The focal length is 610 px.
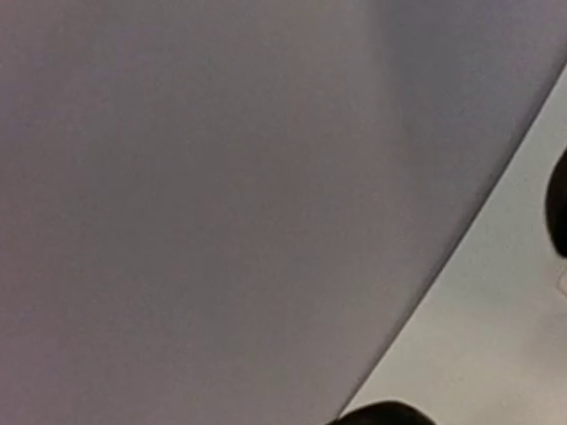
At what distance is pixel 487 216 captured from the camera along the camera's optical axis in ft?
2.332

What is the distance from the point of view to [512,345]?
0.579 m

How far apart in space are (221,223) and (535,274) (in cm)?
33.4

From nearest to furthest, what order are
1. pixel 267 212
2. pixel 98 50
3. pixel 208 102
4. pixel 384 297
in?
pixel 98 50 → pixel 208 102 → pixel 267 212 → pixel 384 297

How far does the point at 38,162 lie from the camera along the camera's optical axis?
527 mm

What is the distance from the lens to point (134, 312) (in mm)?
593

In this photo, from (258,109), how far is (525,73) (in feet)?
1.212

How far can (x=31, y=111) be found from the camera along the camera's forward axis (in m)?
0.514

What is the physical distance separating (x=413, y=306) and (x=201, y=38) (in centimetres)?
40.6

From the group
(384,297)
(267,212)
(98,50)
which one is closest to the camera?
(98,50)

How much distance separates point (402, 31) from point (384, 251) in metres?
0.252

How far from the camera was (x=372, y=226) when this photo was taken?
2.232 ft

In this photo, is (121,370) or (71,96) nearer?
(71,96)

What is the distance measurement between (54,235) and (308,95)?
11.43 inches

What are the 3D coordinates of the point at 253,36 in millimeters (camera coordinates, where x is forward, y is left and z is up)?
(579, 31, 173)

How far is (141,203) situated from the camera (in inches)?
22.57

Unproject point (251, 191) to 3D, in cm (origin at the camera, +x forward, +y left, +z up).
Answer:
(61.4, 3.2, 2.2)

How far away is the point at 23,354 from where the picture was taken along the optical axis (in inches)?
21.91

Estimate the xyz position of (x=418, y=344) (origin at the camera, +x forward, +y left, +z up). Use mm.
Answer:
(684, -155, -154)

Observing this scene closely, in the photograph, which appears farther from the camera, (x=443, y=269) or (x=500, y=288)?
(x=443, y=269)

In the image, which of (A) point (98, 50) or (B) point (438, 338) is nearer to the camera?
(A) point (98, 50)

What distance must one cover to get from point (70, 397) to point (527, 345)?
465 mm

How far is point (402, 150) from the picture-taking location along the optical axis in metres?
0.675
